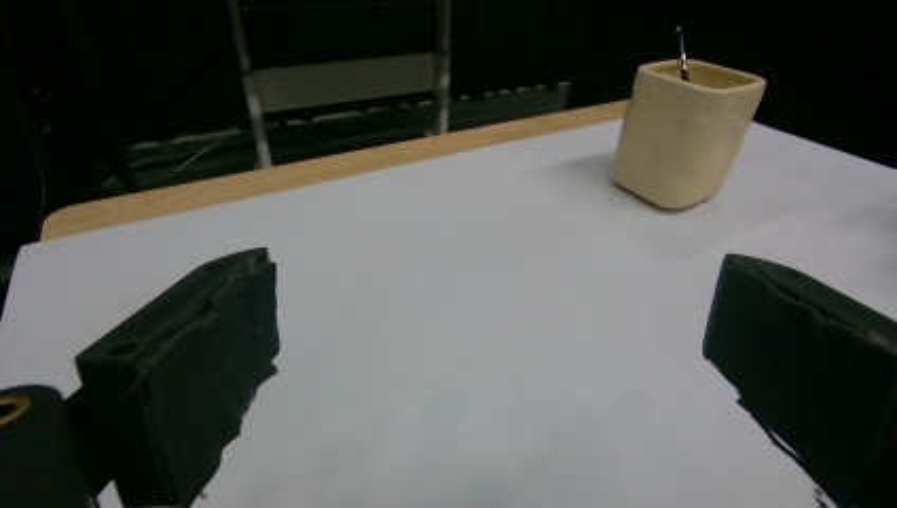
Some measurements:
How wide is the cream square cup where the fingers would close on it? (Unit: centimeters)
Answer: Roughly 10.0 cm.
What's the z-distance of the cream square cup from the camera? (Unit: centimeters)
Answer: Roughly 36.4 cm.
